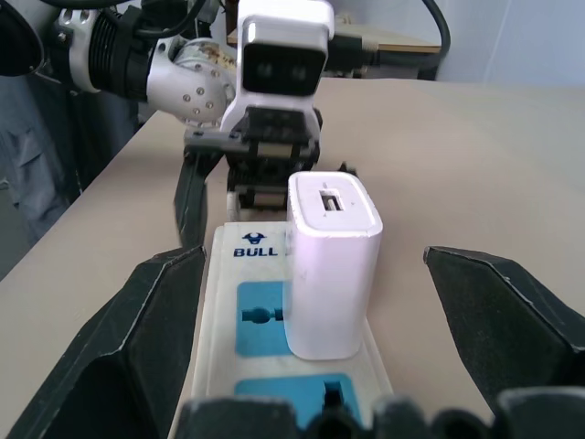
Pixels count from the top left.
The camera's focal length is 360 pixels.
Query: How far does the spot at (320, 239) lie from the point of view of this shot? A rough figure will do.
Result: ~11 centimetres
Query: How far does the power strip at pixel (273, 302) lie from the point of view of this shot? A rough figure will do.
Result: ~14 centimetres
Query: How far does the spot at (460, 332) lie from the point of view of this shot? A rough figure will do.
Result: ~9 centimetres
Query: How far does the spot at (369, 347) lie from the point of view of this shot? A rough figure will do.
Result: ~13 centimetres
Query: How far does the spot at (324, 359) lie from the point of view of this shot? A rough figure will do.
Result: ~12 centimetres
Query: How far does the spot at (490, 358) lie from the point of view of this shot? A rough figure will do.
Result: ~8 centimetres
